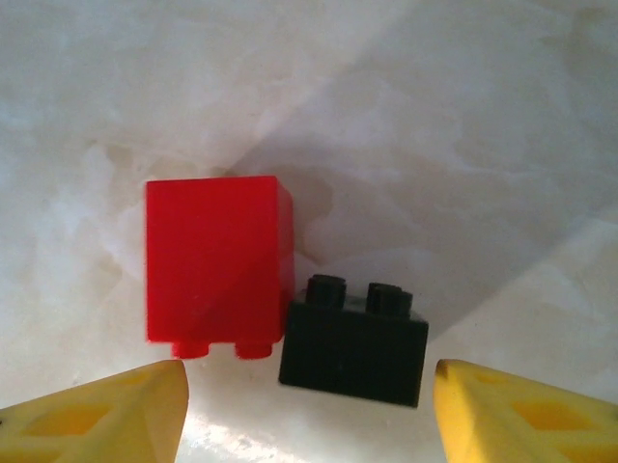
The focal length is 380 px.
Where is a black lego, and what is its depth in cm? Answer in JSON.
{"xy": [354, 339], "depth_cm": 8.5}
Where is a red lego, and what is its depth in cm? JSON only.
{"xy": [217, 266], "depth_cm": 8.7}
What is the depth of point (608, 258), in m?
0.111
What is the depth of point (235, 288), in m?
0.087
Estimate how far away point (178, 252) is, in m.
0.088
